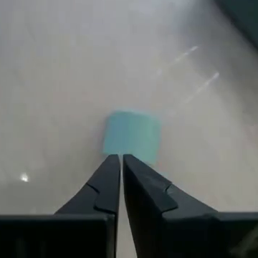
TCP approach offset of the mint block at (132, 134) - 5 cm.
